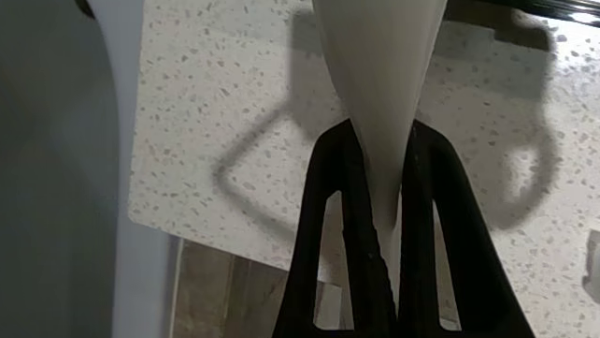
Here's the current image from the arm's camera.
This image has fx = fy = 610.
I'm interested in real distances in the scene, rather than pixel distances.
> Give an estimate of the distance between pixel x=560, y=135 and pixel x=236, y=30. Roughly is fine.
17 cm
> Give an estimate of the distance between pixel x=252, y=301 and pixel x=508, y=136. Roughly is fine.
56 cm
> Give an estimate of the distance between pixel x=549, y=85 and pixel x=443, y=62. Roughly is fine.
5 cm
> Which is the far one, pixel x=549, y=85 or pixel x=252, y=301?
pixel x=252, y=301
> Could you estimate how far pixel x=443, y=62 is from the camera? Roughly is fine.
29 cm
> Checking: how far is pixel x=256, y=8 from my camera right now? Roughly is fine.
31 cm
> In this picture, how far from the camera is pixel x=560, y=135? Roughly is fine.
29 cm
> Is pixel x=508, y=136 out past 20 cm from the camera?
yes
